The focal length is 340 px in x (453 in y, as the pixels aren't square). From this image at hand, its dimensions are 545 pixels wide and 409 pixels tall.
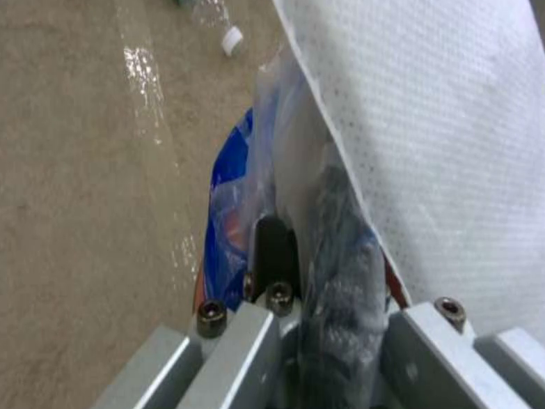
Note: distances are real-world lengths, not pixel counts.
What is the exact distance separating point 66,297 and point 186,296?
0.417 feet

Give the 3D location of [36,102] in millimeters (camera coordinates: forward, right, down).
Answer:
(411, -283, -92)

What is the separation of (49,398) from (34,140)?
0.712ft

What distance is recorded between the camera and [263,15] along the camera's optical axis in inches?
23.67

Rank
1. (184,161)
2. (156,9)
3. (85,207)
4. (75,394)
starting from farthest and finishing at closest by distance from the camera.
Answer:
(156,9) → (184,161) → (85,207) → (75,394)

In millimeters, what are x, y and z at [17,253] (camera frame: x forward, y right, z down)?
(359, -269, 39)

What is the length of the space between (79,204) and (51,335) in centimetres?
11.1

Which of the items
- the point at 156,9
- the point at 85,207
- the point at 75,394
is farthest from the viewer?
the point at 156,9

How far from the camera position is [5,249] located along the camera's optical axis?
357 mm

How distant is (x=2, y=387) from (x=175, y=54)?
1.201 ft

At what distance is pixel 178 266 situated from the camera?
16.56 inches

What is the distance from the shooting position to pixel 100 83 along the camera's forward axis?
449 mm

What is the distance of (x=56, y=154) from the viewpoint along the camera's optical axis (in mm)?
404

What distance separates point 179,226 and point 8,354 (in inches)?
7.69

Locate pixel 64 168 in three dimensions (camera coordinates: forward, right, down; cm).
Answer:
(40.1, -24.4, -3.1)

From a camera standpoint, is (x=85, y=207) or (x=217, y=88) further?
(x=217, y=88)

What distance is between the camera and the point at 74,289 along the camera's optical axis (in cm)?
37.0

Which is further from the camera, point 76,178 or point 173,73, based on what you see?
point 173,73

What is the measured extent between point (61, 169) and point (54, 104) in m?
0.067

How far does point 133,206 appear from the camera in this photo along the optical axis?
16.53 inches

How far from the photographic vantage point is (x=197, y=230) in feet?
1.450

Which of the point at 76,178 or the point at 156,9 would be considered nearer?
the point at 76,178

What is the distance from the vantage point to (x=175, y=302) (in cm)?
40.7
